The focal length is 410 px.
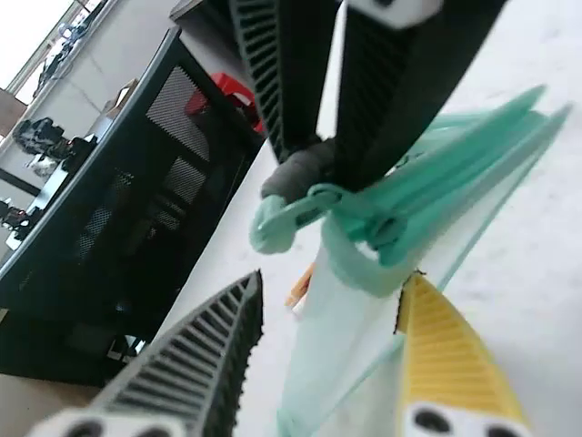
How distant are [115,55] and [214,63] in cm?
55.6

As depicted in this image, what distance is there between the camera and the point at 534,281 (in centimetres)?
26.8

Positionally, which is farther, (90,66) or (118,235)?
(90,66)

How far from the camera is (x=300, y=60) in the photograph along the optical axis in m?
0.116

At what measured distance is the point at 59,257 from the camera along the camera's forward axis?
0.538m

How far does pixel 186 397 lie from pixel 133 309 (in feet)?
2.078

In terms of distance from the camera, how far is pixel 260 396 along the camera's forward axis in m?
0.390

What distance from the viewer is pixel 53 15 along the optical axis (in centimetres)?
229.6

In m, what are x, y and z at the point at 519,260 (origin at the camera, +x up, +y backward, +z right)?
(-0.028, -0.282, 0.157)

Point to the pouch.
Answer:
(455,155)

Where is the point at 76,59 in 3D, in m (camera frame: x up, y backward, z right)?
(0.828, -2.140, -1.108)

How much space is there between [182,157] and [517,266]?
0.521 meters

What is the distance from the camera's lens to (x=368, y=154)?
10.0cm

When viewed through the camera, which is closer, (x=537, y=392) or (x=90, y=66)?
(x=537, y=392)

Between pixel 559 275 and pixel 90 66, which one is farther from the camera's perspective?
pixel 90 66

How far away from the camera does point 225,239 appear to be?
589 millimetres

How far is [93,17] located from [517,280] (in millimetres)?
2435

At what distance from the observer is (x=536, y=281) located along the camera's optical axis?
0.267 meters
